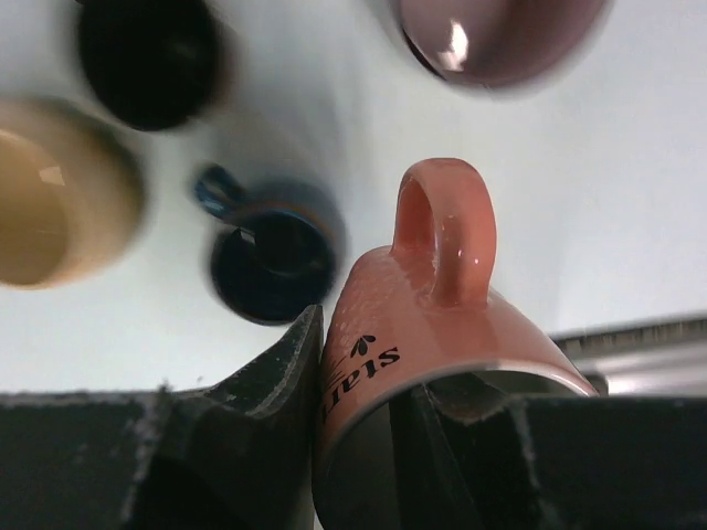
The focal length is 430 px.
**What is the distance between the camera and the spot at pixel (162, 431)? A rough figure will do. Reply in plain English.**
The depth of the spot at pixel (162, 431) is 4 cm.

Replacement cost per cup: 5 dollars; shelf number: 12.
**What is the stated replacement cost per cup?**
5 dollars

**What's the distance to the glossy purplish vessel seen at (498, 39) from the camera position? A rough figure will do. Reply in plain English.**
The depth of the glossy purplish vessel seen at (498, 39) is 24 cm.

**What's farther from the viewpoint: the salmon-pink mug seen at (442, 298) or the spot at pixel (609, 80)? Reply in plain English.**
Of the salmon-pink mug seen at (442, 298) and the spot at pixel (609, 80), the one with the larger depth is the spot at pixel (609, 80).

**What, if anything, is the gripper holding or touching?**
The gripper is holding a salmon-pink mug by its wall.

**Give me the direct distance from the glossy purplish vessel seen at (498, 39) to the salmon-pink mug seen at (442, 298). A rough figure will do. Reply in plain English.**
The distance separating the glossy purplish vessel seen at (498, 39) and the salmon-pink mug seen at (442, 298) is roughly 20 cm.

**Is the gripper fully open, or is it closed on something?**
Closed on an object

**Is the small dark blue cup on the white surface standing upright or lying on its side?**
Standing upright

